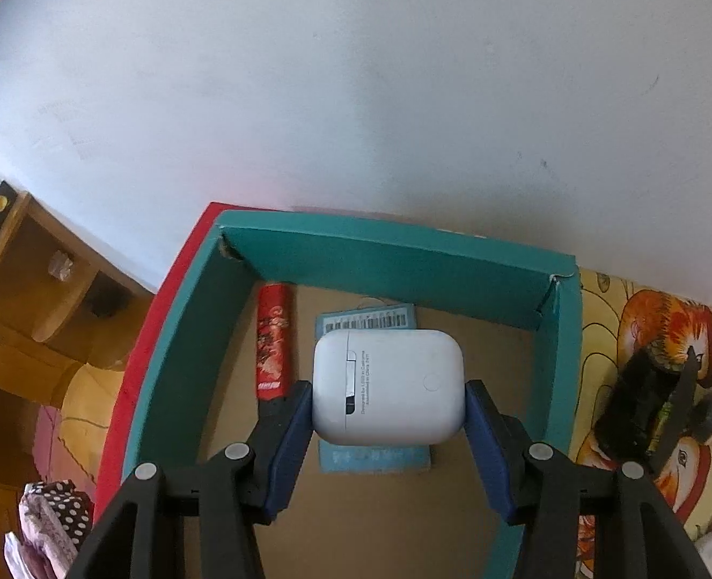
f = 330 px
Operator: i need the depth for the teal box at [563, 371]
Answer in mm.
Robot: Seen from the camera, the teal box at [563, 371] lies at a depth of 97 millimeters.
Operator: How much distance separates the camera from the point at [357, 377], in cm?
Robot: The point at [357, 377] sits 11.0 centimeters from the camera.
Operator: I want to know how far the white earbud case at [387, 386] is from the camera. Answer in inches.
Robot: Relative to the camera, the white earbud case at [387, 386] sits at a depth of 4.2 inches.
